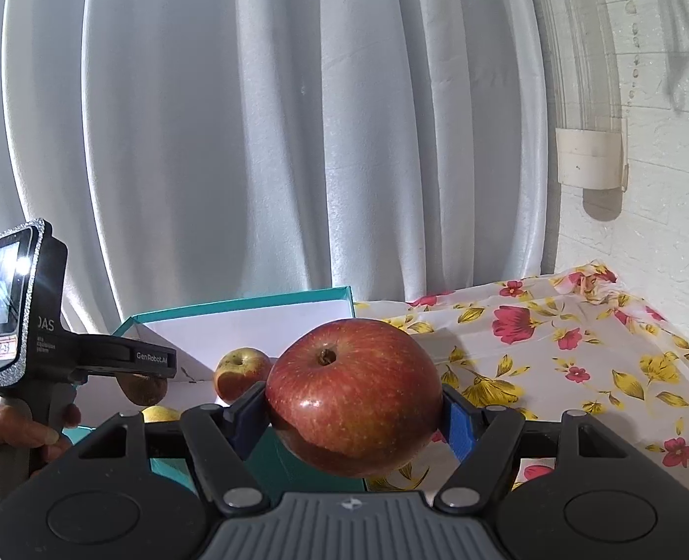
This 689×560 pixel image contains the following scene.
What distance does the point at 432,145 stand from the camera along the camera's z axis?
0.50 meters

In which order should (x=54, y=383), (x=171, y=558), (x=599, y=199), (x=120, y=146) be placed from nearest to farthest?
(x=171, y=558) → (x=54, y=383) → (x=120, y=146) → (x=599, y=199)

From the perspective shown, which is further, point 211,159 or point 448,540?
point 211,159

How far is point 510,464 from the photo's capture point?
65 mm

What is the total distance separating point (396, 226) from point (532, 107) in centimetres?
30.5

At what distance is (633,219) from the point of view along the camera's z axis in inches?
15.66

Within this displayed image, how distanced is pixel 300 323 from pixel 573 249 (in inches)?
18.47

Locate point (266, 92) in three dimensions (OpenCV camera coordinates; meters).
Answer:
(-0.104, -0.251, 0.440)

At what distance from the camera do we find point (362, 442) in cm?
9.9

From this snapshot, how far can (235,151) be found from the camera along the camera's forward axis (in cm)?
47.4

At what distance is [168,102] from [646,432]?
680 mm

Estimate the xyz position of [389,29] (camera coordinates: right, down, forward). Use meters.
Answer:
(0.059, -0.342, 0.416)

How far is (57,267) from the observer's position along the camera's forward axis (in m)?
0.16

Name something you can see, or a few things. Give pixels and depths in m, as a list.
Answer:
- red apple (355, 394): 0.103 m

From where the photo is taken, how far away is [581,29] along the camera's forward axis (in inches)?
13.65

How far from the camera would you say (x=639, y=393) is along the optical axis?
0.29 m

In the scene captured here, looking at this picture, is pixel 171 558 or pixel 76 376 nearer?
pixel 171 558

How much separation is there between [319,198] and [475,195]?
25.4 centimetres
